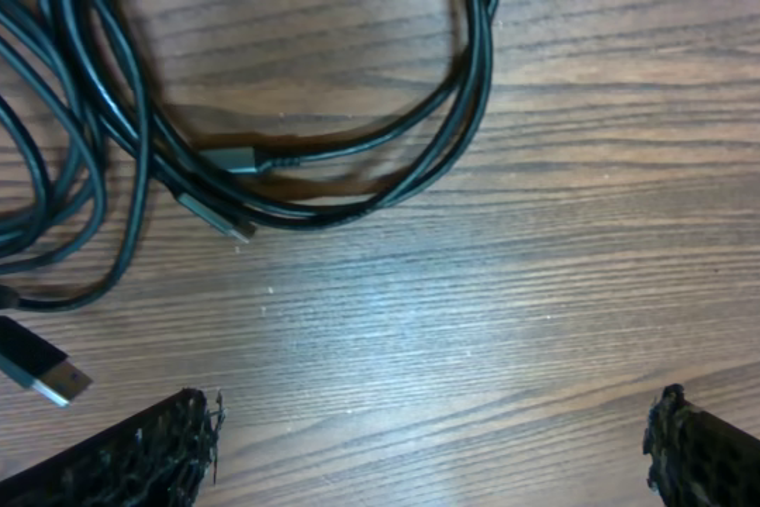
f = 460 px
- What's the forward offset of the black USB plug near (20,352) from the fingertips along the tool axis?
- 5 centimeters
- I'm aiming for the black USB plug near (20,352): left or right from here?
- left
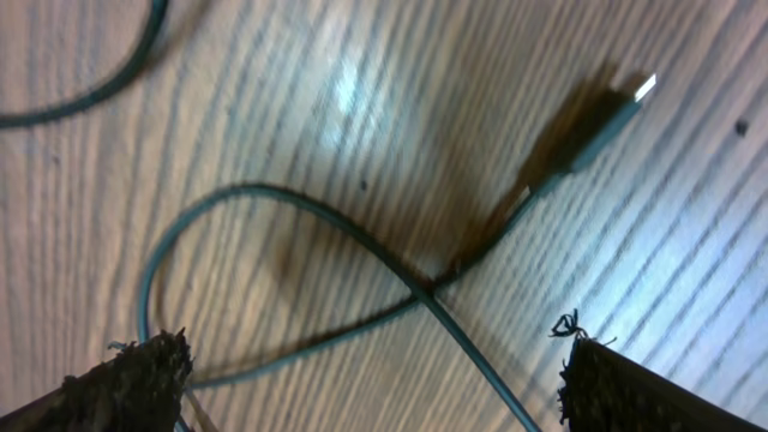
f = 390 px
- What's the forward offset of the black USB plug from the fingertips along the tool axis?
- 4 centimeters
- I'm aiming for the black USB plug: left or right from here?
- right
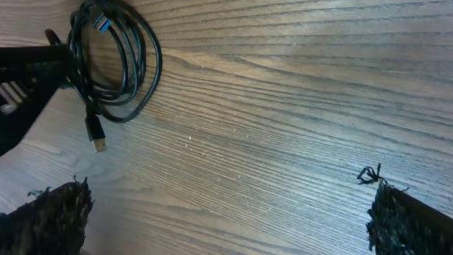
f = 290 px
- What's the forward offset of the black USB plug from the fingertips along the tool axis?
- 18 centimeters
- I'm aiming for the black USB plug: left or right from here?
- left
